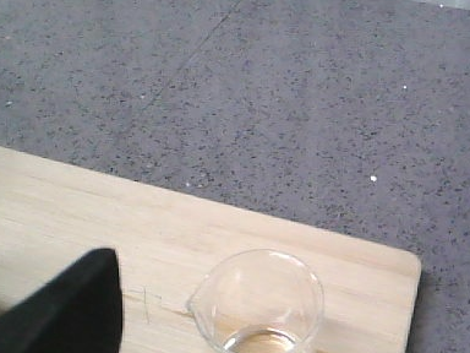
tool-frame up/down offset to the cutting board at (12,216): Down 9 centimetres
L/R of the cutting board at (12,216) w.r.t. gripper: Left
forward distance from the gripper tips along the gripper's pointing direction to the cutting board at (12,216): 20 centimetres
